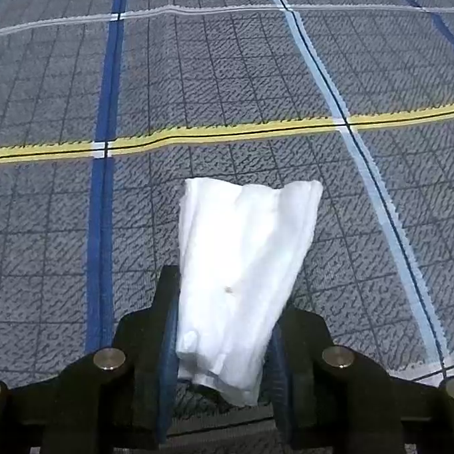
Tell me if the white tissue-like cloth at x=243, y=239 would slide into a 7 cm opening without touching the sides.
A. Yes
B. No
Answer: A
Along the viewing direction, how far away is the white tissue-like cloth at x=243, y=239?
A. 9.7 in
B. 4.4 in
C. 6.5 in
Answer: B
